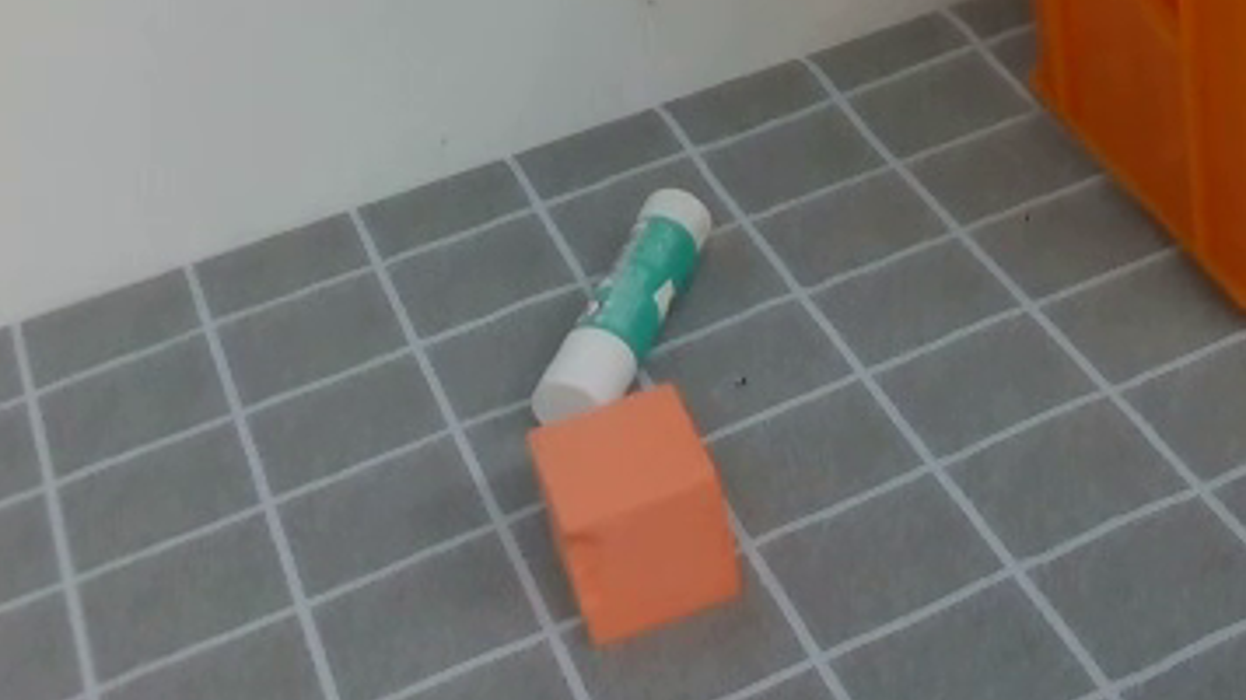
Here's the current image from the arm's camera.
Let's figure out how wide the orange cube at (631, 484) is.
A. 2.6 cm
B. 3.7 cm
B
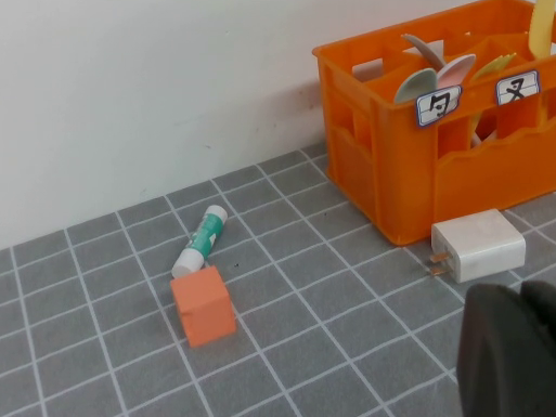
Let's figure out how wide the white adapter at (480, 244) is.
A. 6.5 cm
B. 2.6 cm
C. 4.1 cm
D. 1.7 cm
A
